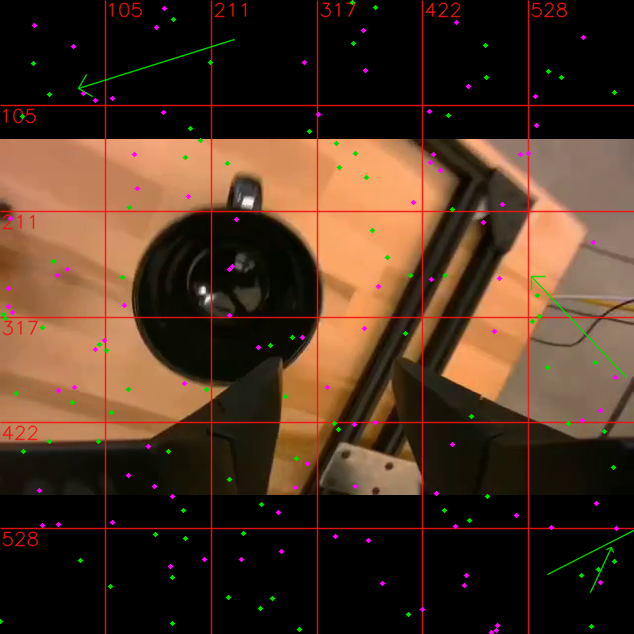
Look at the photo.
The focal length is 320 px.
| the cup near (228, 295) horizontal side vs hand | Left. |
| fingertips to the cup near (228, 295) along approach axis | 13.9 cm. |
